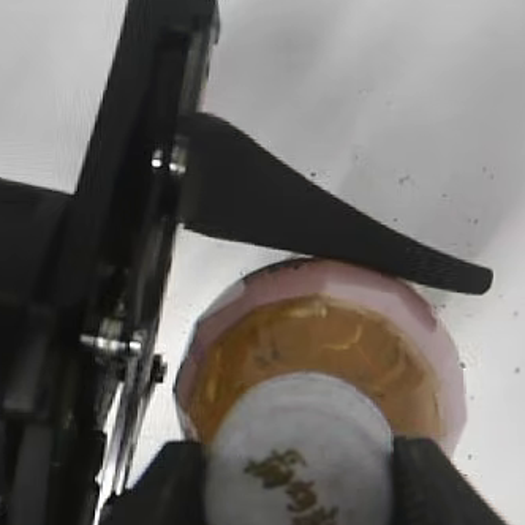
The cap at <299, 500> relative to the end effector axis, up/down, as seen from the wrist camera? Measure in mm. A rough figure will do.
Up 8 millimeters
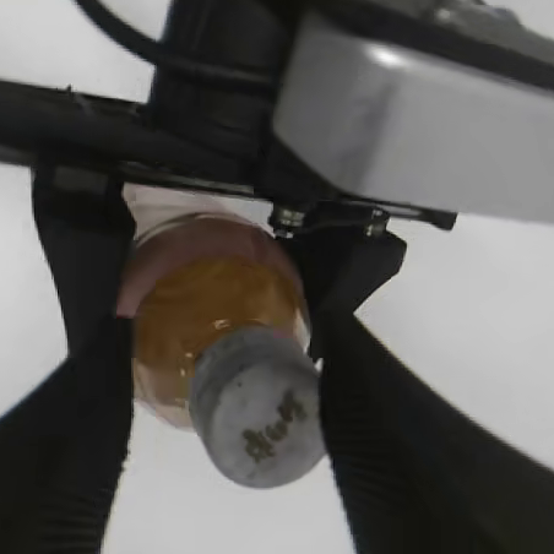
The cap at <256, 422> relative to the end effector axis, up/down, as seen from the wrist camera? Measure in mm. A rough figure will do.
Down 8 millimeters
